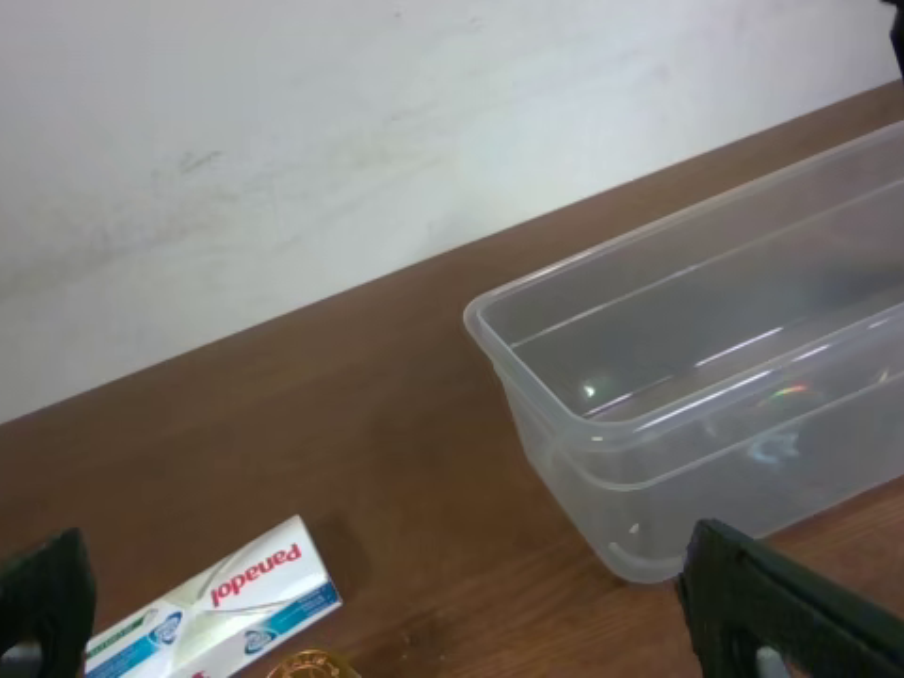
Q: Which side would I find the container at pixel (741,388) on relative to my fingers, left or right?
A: Right.
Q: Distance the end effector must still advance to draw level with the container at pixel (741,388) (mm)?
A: About 110 millimeters.
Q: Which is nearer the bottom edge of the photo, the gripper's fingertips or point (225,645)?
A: Point (225,645).
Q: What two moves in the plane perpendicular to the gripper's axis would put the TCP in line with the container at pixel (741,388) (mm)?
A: Right 120 millimeters; down 34 millimeters.
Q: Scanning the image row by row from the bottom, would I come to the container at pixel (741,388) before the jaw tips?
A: No.
